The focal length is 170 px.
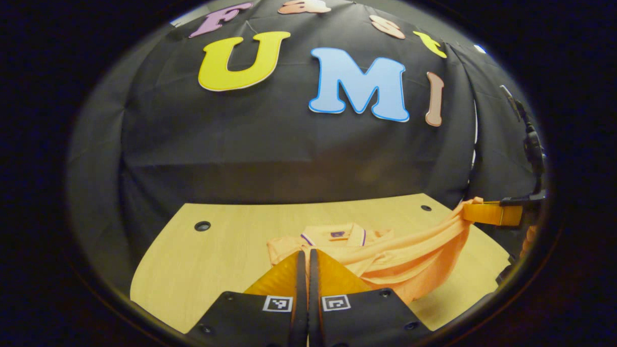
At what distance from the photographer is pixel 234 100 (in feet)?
1.455

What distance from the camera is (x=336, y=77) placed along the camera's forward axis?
0.439 meters

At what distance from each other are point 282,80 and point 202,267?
64.2 cm

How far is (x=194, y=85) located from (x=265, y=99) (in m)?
0.299

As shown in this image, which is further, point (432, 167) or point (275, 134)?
point (432, 167)

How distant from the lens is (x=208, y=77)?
39.4cm

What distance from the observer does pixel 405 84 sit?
1.451 ft

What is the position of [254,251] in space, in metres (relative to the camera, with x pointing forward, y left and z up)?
(0.340, 0.135, -0.217)

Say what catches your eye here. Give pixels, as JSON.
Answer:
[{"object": "shirt", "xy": [387, 255]}]

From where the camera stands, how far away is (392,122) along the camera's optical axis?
49.8 cm

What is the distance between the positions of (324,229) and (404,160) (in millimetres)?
433

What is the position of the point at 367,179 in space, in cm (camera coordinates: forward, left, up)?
(59.1, -22.6, -2.5)

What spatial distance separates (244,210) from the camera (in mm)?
515

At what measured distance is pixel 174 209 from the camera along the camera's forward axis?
0.527 metres

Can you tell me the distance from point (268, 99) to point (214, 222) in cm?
48.1

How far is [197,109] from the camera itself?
42.6 centimetres

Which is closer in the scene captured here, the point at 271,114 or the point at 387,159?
the point at 271,114

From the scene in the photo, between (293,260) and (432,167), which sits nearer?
(293,260)
